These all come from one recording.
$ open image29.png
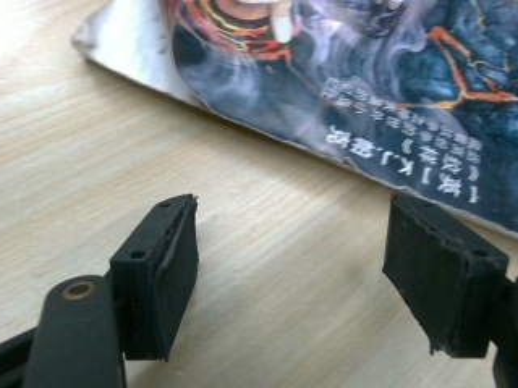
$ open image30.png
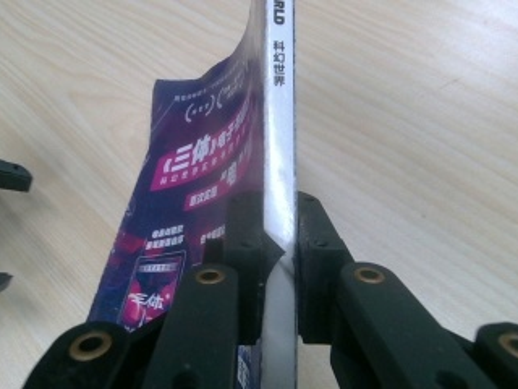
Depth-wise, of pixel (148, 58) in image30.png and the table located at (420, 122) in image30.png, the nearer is the table located at (420, 122) in image30.png.
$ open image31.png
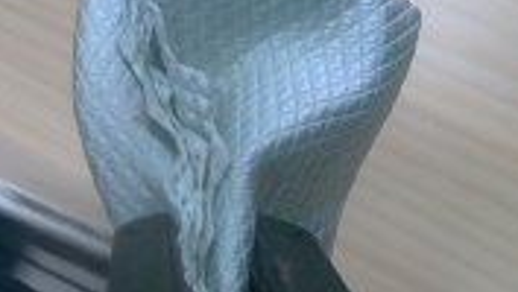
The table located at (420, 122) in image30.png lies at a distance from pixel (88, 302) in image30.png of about 24 cm.
